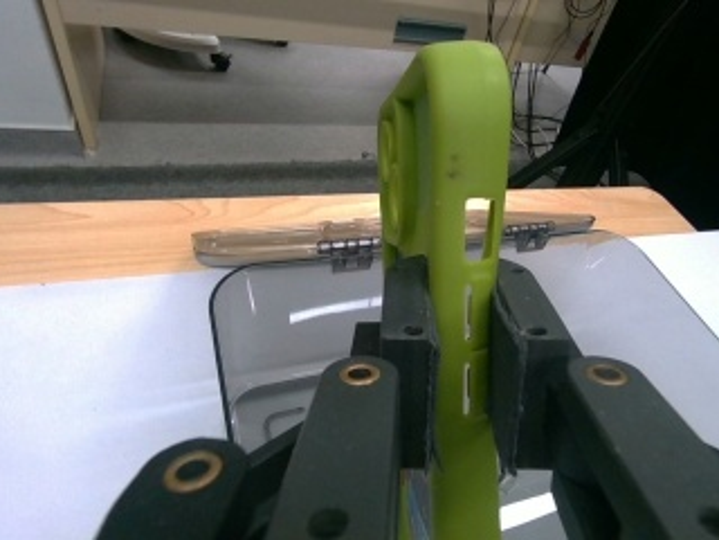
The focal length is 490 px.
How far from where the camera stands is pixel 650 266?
0.257 m

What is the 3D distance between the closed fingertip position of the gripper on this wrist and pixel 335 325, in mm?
165

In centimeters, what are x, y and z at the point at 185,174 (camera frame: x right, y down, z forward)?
(-47.3, -26.2, 138.3)

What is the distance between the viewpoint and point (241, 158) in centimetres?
146.8

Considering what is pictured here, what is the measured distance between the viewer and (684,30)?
1.091m

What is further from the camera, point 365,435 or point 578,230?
point 578,230

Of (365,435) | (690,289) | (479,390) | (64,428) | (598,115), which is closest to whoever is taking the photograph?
(365,435)

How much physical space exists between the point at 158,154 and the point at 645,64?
4.329ft

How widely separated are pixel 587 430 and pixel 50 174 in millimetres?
1502

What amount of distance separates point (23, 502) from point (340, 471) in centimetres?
23.9

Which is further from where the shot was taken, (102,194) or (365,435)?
(102,194)

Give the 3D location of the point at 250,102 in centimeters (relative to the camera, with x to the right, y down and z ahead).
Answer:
(-36.3, -56.4, 168.1)

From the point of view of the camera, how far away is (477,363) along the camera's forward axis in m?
0.093

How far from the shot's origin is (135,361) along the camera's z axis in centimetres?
28.0

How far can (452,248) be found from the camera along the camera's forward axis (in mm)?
88

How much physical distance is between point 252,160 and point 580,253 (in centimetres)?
130.2

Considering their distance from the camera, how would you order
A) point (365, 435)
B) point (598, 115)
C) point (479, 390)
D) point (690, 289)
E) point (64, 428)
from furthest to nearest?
1. point (598, 115)
2. point (690, 289)
3. point (64, 428)
4. point (479, 390)
5. point (365, 435)

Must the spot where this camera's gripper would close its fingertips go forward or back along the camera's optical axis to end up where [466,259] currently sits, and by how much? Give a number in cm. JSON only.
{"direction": "back", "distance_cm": 2.3}

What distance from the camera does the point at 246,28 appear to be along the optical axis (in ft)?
4.066

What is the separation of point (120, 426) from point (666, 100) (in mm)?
1509

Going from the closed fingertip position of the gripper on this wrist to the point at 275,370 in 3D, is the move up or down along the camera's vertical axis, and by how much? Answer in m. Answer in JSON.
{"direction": "down", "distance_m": 0.050}

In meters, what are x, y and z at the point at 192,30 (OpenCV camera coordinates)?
(-0.403, -0.581, 1.219)

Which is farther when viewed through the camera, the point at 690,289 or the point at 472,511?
the point at 690,289

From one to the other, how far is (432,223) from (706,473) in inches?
2.22

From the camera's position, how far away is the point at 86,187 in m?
1.290

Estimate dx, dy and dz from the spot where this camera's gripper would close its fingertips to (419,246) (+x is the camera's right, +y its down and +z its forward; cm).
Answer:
(-0.6, -1.3, 0.4)

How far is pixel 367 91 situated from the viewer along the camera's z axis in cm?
187.4
